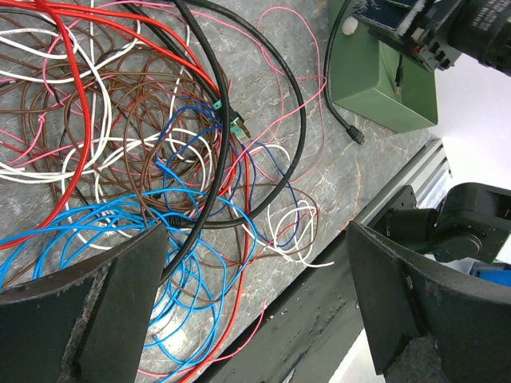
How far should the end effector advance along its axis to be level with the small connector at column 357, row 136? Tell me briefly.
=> 0.254 m along the approach axis.
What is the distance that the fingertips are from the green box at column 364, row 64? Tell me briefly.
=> 0.298 m in a straight line.
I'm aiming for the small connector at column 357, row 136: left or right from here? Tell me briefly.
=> Right, judging by the image.
